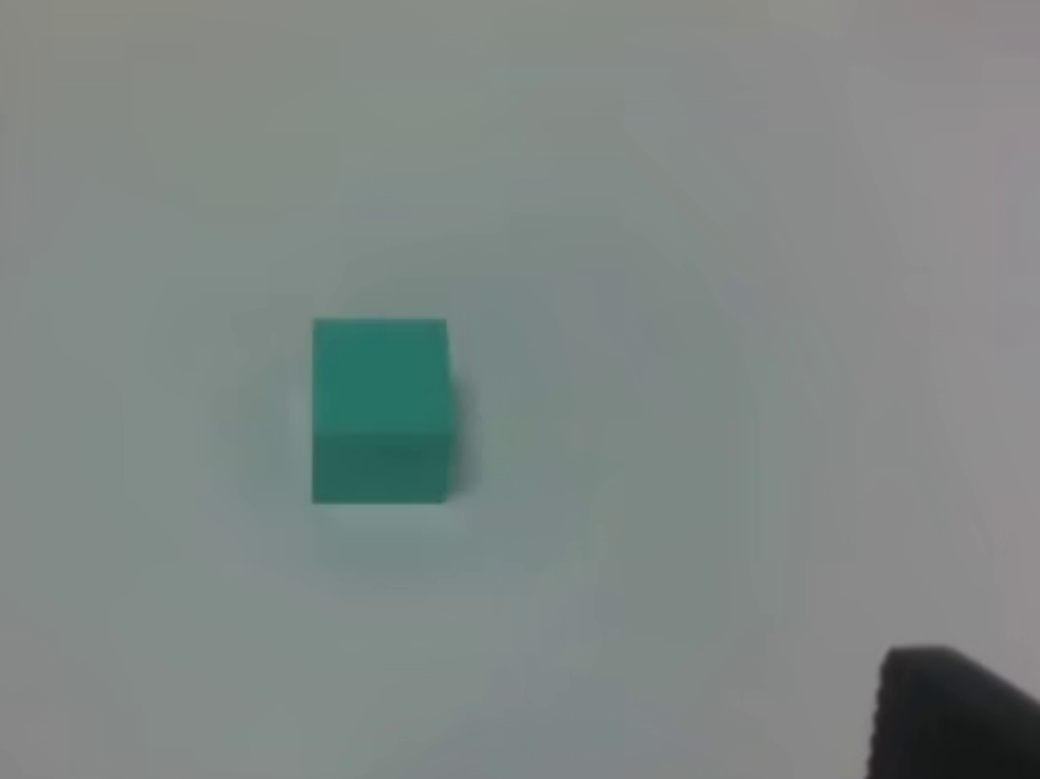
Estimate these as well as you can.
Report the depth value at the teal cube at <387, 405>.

about 38.6 centimeters

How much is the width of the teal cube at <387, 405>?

about 4.1 centimeters

